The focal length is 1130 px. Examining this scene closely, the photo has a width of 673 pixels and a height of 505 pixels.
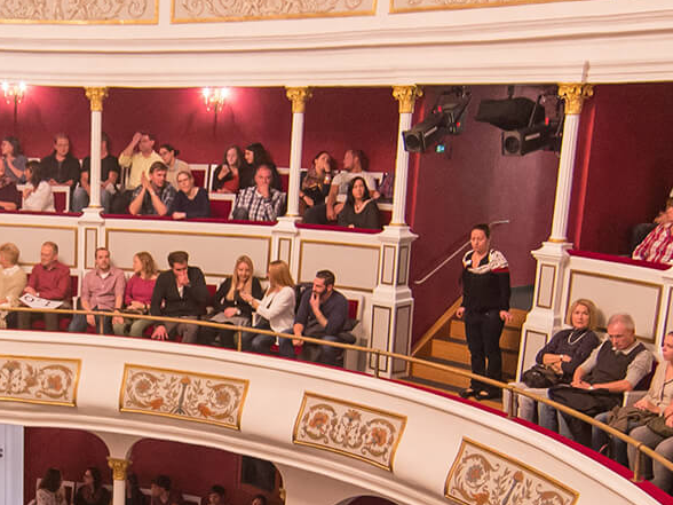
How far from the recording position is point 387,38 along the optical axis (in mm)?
11757

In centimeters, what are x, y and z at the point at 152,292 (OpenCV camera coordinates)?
(-192, 41, 1168)

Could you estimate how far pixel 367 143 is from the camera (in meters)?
14.1

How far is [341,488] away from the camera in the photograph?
35.4 ft

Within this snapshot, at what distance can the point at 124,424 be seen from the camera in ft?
37.7

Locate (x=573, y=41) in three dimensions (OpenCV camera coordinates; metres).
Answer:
(1.97, -1.79, 10.72)

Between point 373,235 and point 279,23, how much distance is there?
8.04ft

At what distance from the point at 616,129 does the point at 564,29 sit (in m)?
1.57

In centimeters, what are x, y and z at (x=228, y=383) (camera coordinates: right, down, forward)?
(-106, 127, 1098)

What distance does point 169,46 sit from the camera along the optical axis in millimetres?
12764

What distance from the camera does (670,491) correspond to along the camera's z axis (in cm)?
699

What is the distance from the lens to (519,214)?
43.6 ft

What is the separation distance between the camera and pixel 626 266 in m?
10.1

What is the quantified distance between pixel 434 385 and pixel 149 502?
201 inches

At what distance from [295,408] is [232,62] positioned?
4106 mm

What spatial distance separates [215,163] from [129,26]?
247cm

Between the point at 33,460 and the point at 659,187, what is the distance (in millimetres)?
8458

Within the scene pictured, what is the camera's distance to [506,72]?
36.5ft
